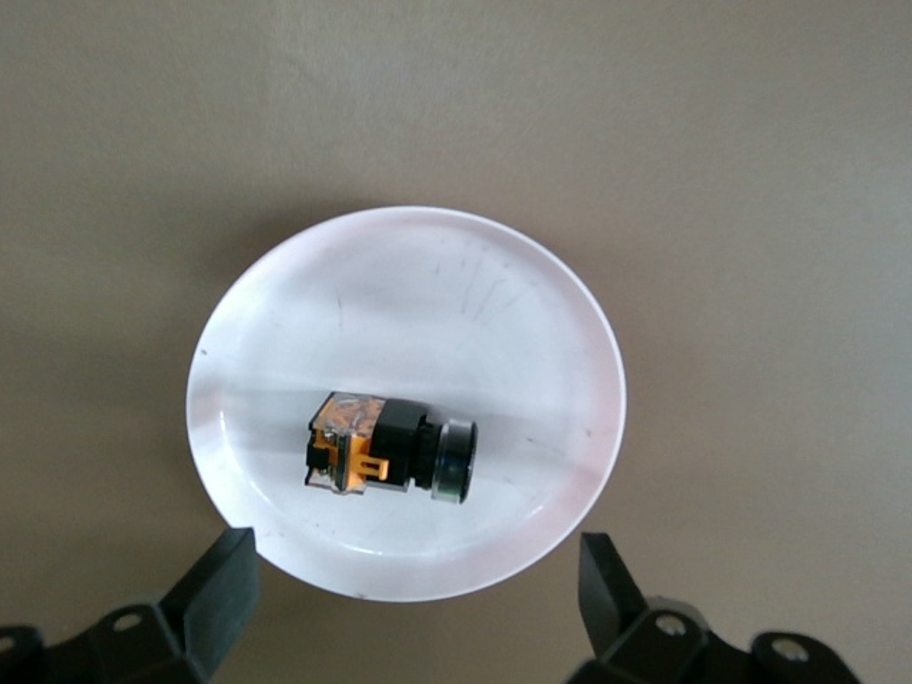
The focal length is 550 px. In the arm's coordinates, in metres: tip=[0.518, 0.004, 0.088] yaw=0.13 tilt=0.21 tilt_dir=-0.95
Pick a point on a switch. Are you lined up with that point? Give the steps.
Switch: pixel (388, 449)
Where the gripper would land: (415, 451)
Error right in the picture ≈ -0.011 m
Error up in the picture ≈ 0.001 m
Picture right, in the arm's axes = (cos(yaw), sin(yaw)) = (cos(0.13), sin(0.13)) = (0.992, 0.130)
Picture up, in the arm's axes = (-sin(yaw), cos(yaw)) = (-0.130, 0.992)
Move = error right × picture right + error up × picture up = -0.011 × (0.992, 0.130) + 0.001 × (-0.130, 0.992) = (-0.011, 0.000) m
Target = tip + move = (0.518, 0.004) + (-0.011, 0.000) = (0.507, 0.004) m
Length of the move = √((-0.011)² + 0.000²) = 0.011 m
Lined up (within 0.02 m)? 0.011 < 0.02, so yes
